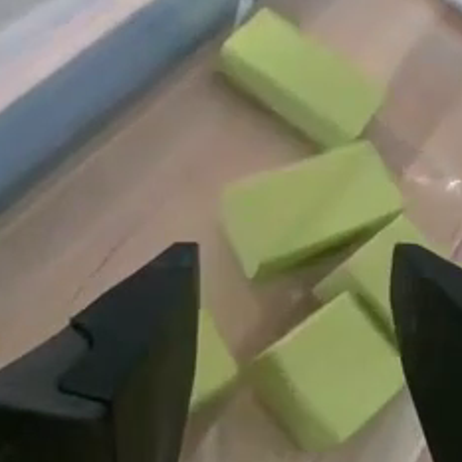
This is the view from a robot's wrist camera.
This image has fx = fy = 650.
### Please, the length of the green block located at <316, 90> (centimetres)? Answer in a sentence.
I'd say 6.0 centimeters.

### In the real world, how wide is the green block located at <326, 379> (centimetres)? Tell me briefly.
Best guess: 3.7 centimeters.

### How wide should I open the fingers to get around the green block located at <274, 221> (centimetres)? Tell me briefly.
Something like 3.1 centimeters.

